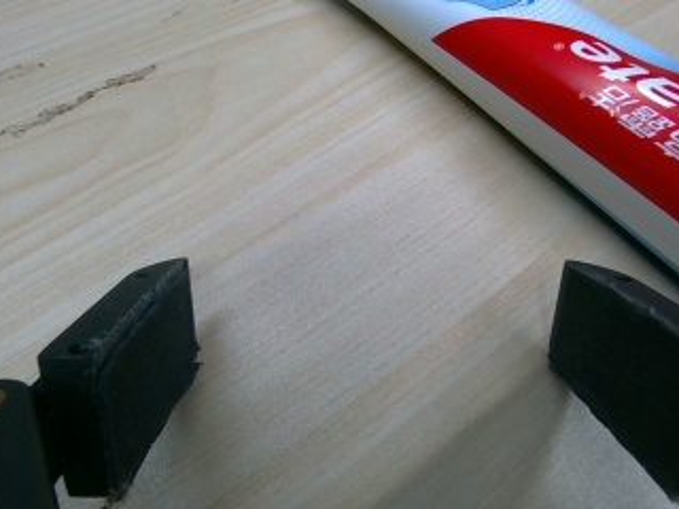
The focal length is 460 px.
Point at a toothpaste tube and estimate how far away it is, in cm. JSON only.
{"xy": [665, 147], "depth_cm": 9.7}
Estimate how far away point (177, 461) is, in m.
0.093
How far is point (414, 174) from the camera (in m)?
0.127
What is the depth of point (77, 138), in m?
0.132
